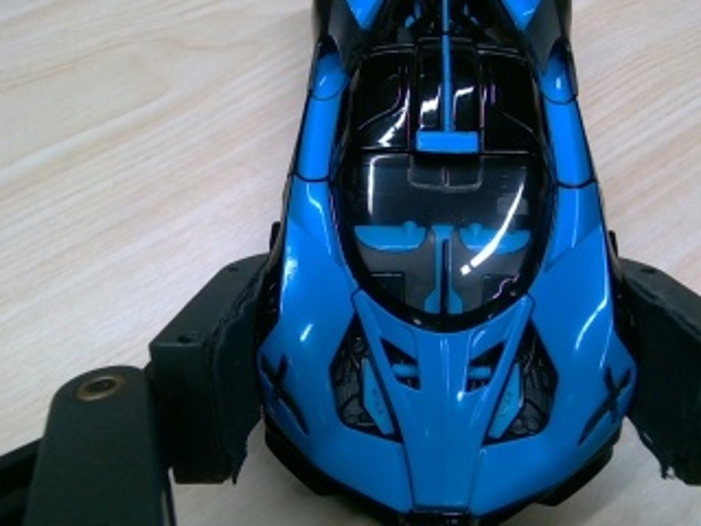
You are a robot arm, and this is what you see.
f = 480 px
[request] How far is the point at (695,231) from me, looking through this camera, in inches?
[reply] 4.6
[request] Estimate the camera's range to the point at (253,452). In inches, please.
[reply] 4.1
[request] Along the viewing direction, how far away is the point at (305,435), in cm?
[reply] 7.2
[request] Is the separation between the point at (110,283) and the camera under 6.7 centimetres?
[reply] nope
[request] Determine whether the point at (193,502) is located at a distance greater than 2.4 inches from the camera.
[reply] yep
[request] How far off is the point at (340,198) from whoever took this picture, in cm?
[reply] 8.4
